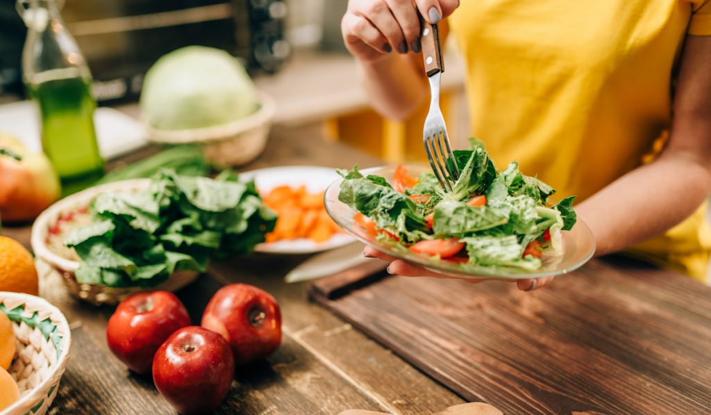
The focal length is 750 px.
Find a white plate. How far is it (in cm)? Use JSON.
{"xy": [296, 180], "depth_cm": 105.9}
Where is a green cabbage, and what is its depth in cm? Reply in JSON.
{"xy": [197, 90], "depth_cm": 113.2}
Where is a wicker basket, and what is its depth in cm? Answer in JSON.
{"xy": [71, 265], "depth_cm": 74.5}
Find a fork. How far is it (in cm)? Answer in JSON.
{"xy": [435, 113], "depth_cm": 68.6}
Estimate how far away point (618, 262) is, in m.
0.888
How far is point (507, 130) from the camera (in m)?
0.961
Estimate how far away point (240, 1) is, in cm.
155.5
